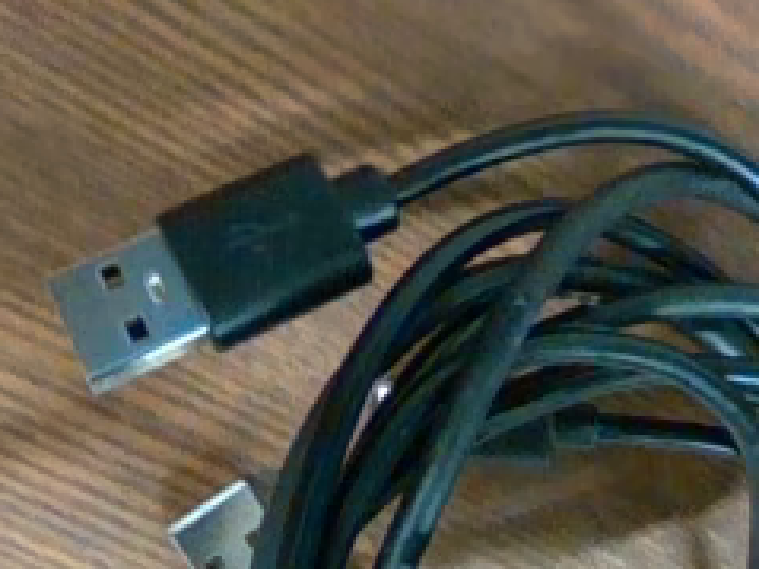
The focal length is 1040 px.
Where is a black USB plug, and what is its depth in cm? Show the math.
Position in the image: (211, 271)
Endpoints: (69, 332), (395, 197)
Apparent span = sqrt((395 - 69)**2 + (332 - 197)**2) = 353 px
Actual span ~ 4.0 cm
Distance = focal length * actual span / apparent span = 1040 * 4.0 / 353 = 11.8 cm
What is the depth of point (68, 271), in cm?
11.6
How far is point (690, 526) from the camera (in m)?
0.152
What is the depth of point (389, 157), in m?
0.132
